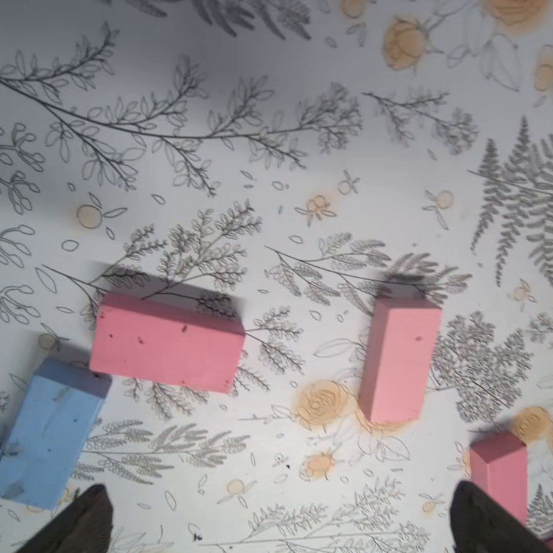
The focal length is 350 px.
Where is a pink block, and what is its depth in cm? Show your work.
Position in the image: (159, 343)
Endpoints: (96, 331), (240, 356)
Size in pixels = sqrt((240 - 96)**2 + (356 - 331)**2) = 146 px
Physical size ~ 5.9 cm
Distance from the camera = focal length * physical size / size in pixels = 350 * 5.9 / 146 = 14.1 cm
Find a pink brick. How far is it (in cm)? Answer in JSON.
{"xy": [496, 455], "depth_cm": 21.0}
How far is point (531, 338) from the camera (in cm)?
20.4
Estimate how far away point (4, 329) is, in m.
0.146
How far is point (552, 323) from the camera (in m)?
0.204
